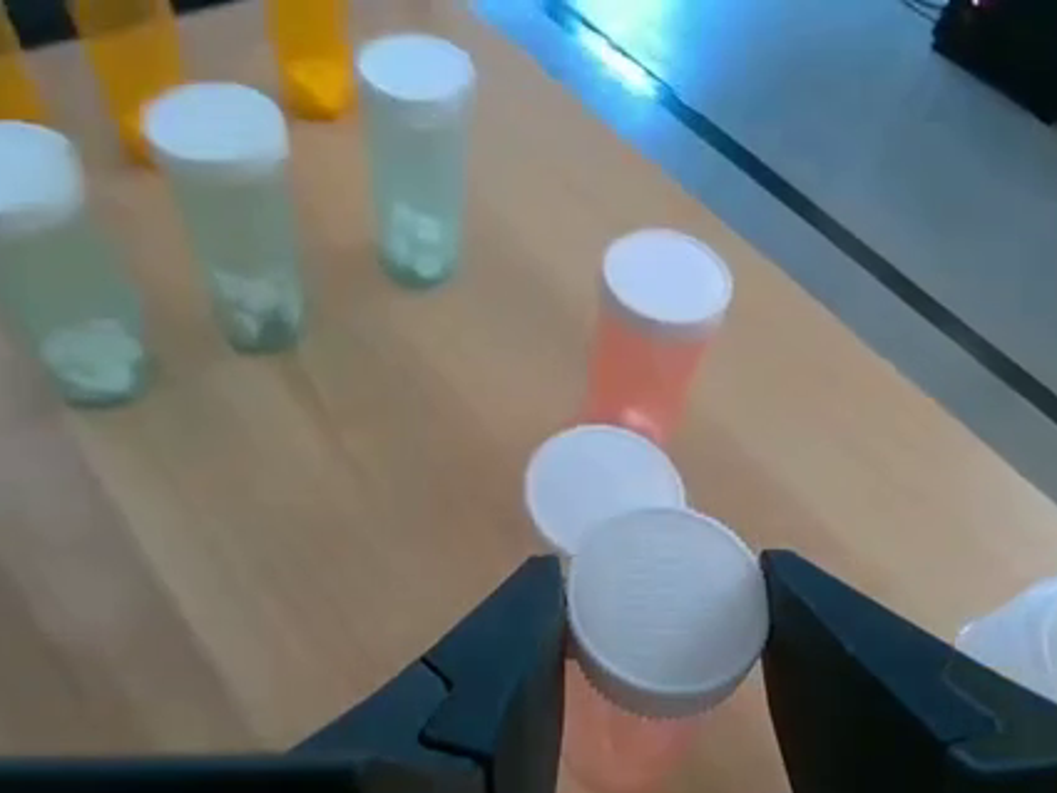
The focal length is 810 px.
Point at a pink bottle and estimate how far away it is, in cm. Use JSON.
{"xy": [667, 277], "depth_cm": 16.0}
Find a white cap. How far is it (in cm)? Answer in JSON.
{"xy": [667, 617], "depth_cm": 10.0}
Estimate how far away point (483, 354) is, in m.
0.221
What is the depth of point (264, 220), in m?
0.177
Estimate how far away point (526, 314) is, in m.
0.231
